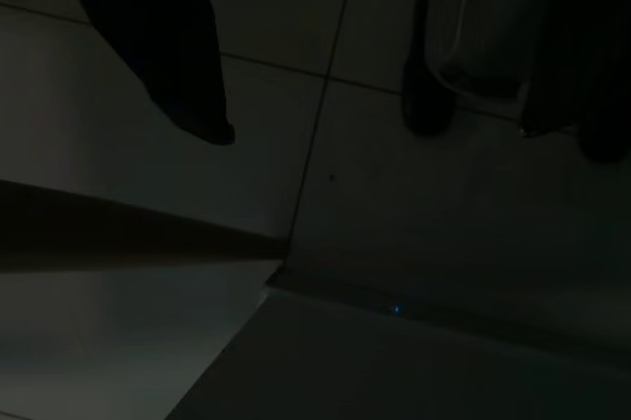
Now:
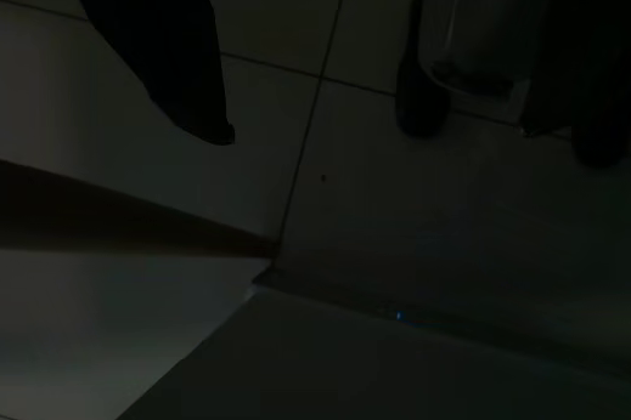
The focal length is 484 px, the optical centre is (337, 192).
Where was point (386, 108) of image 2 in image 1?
[392, 107]
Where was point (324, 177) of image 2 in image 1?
[331, 177]
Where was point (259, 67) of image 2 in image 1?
[264, 68]
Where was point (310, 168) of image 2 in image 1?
[318, 168]
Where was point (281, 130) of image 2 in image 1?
[288, 131]
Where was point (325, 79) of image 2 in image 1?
[330, 79]
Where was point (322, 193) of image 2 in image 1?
[331, 193]
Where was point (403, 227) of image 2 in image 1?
[411, 225]
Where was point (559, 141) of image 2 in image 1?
[565, 136]
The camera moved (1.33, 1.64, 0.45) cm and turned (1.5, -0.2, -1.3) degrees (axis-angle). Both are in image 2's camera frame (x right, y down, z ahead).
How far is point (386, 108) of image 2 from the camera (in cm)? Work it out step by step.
In image 1: (392, 107)
Lens distortion: small
Corrected for the turn = (392, 107) rotated by (-1.5, 0.2, 1.3) degrees = (395, 121)
Disparity in y = 121 − 108 = 13 px
Pixels from centre = 121 − 192 = -71 px
Depth = (focal length × move down − pixels from centre × move ahead) ÷ disparity = (484 × 1.64 − (-71) × 0.45) ÷ 13 = (793.76 − (-31.95)) ÷ 13 = 825.71 ÷ 13 = 63.5 cm
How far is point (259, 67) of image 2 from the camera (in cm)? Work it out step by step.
In image 1: (264, 68)
Lens distortion: small
Corrected for the turn = (264, 68) rotated by (-1.5, 0.2, 1.3) degrees = (269, 80)
Disparity in y = 80 − 67 = 13 px
Pixels from centre = 80 − 192 = -112 px
Depth = (focal length × move down − pixels from centre × move ahead) ÷ disparity = (484 × 1.64 − (-112) × 0.45) ÷ 13 = (793.76 − (-50.4)) ÷ 13 = 844.16 ÷ 13 = 64.9 cm
